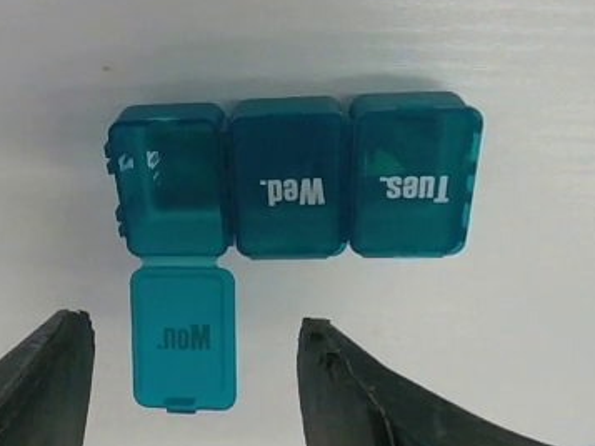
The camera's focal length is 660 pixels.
> What's the as-the-crow-flies distance from the surface at (40, 165) to the surface at (257, 198)?
A. 66mm
B. 28mm
C. 43mm
D. 101mm
A
> Distance of the surface at (107, 272) relative to the surface at (409, 207)?
A. 61mm
B. 93mm
B
> Would you say the surface at (402, 87) sits under 400mm away from the camera?
A. Yes
B. No
A
> From the camera, how far is the surface at (257, 198)?
A. 16mm
B. 74mm
C. 34mm
D. 160mm
D
